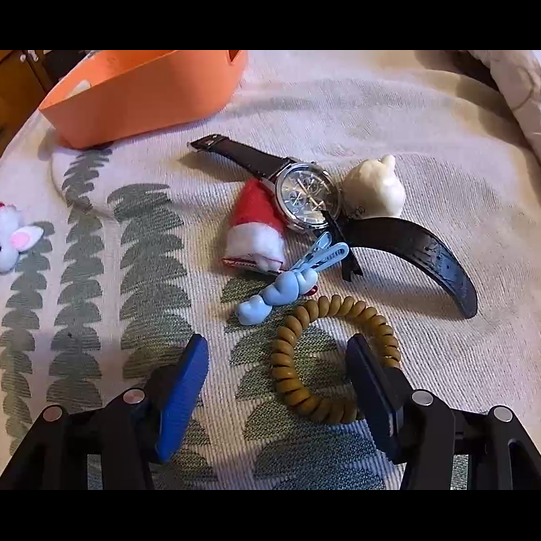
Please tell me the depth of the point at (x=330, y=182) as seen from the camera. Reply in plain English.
About 14.6cm.
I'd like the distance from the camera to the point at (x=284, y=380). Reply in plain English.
I'd say 10.8cm.
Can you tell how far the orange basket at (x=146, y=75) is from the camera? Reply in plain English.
That's 15.5cm.
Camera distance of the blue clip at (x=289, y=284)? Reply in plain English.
It's about 12.1cm away.
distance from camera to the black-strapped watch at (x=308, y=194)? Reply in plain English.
Looks like 14.1cm.
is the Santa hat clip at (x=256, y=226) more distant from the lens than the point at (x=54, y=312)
no
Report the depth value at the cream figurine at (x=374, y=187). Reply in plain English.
Approximately 12.6cm.
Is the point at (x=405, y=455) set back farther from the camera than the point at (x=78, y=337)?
no
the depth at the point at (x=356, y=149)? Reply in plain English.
17.4cm or so.
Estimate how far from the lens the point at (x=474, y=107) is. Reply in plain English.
The depth is 18.9cm.
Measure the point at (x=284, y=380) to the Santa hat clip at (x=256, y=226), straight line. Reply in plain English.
The distance is about 6.6cm.
